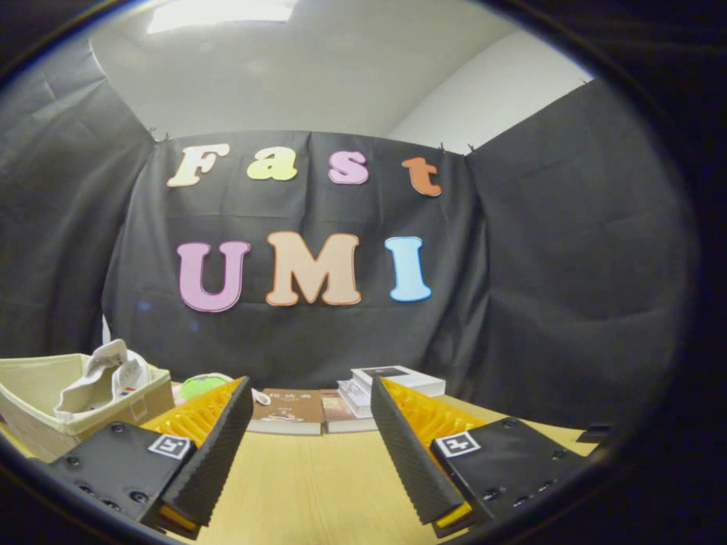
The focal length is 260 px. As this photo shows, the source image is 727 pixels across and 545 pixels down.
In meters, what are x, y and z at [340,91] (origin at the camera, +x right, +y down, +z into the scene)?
(-0.074, -1.424, 1.332)

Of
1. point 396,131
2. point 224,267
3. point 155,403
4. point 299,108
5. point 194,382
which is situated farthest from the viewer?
point 396,131

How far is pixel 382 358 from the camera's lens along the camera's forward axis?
0.921 meters

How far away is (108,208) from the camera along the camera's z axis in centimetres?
63.9

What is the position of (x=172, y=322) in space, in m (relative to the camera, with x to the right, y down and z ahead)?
(-0.704, 0.214, 0.748)

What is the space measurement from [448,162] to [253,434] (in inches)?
62.02

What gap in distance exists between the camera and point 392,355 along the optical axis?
0.929 meters

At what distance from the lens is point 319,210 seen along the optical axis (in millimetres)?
1042

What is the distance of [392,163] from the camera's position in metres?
1.210

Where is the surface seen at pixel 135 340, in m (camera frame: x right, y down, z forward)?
(-0.867, 0.302, 0.667)

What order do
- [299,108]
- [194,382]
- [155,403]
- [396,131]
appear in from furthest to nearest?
[396,131] > [299,108] > [194,382] > [155,403]

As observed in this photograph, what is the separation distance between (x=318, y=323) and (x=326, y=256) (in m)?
0.295

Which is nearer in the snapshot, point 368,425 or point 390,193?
point 368,425

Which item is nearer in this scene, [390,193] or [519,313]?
[519,313]

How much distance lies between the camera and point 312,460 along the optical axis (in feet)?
0.994

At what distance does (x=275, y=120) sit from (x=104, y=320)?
1709 millimetres

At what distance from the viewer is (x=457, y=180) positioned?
1.241 m

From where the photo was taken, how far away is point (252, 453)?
29.7cm

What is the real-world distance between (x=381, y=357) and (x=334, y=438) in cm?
53.9

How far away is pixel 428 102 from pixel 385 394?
2152mm

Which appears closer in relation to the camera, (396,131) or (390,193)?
(390,193)

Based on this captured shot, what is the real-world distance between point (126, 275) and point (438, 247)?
4.422ft

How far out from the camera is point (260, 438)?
35.9 cm
